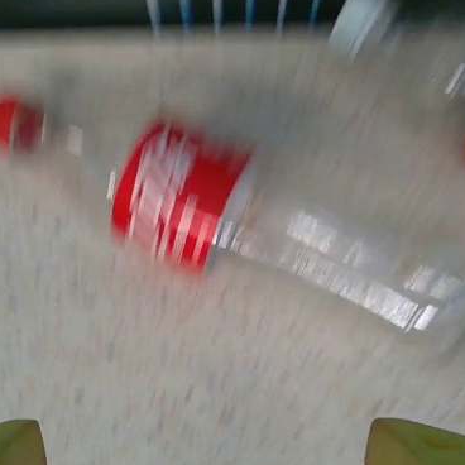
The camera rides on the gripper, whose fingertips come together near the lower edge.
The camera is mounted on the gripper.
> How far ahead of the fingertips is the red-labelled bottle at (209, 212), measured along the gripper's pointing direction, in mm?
113 mm
